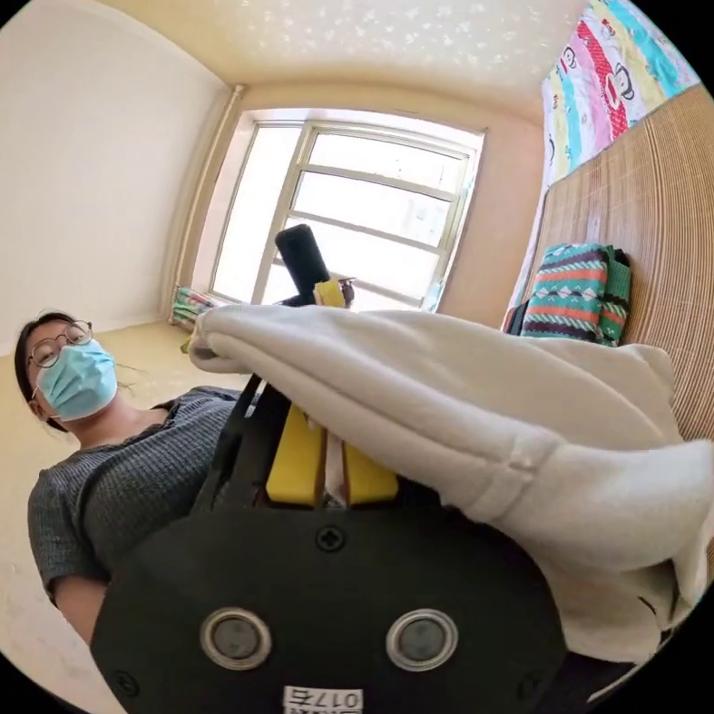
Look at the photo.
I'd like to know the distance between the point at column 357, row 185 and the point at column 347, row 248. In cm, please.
55.9

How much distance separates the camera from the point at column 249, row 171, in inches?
77.5

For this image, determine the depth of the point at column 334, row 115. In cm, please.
157.5

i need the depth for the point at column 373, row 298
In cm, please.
202.7

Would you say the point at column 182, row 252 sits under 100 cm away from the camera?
no

